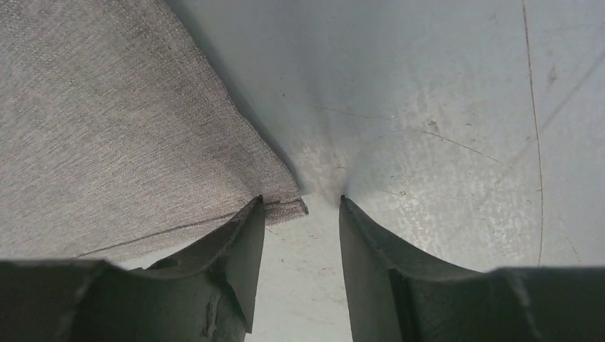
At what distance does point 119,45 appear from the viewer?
4.49 inches

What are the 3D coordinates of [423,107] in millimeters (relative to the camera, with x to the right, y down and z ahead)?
(44, -24, 114)

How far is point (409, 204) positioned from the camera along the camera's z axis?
0.144 metres

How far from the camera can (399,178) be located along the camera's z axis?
13.6 cm

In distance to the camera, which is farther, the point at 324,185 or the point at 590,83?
the point at 324,185

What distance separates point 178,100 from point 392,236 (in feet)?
0.322

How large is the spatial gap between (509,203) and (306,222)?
0.095 metres

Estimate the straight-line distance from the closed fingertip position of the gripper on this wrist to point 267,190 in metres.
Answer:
0.018

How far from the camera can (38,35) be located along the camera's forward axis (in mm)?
116

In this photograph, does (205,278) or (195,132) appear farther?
(195,132)

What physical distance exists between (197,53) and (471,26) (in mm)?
93

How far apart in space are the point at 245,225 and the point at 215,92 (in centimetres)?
5.4

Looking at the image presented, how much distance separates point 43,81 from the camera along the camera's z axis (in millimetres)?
130

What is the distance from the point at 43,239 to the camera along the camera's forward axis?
0.209 metres

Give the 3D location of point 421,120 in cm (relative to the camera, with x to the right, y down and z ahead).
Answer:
(4.4, -2.0, 11.7)

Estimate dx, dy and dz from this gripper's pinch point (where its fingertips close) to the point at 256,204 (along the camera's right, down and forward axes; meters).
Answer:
(-0.020, -0.002, -0.010)

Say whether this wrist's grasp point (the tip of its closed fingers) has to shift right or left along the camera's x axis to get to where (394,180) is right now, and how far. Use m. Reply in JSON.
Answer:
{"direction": "right", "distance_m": 0.041}

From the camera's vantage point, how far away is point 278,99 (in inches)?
4.73

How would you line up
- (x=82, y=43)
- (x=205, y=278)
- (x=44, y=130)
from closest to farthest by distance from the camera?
(x=205, y=278)
(x=82, y=43)
(x=44, y=130)

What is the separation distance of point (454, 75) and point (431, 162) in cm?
3.7

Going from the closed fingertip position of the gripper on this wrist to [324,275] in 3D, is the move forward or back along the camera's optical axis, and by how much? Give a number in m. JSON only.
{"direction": "forward", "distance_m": 0.041}

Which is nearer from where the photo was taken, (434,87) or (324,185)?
(434,87)

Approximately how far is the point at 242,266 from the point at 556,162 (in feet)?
0.412

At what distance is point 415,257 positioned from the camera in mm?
82

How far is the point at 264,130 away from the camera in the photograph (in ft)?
0.427

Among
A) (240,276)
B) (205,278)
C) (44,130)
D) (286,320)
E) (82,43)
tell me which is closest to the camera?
(205,278)

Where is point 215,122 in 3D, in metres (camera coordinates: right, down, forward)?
(-0.038, -0.021, 0.130)
